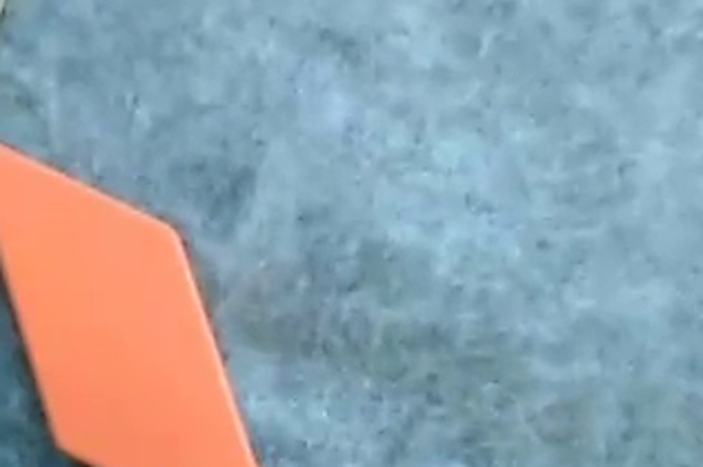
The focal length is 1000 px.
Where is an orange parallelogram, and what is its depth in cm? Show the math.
Location: (114, 321)
Edges: (24, 349), (199, 290)
Apparent span = √((199 - 24)² + (349 - 290)²) = 185 px
Real span ≈ 2.5 cm
Depth = focal length · real span / apparent span = 1000 · 2.5 / 185 = 13.5 cm
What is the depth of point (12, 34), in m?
0.158
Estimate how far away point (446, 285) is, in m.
0.155
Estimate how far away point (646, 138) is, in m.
0.164
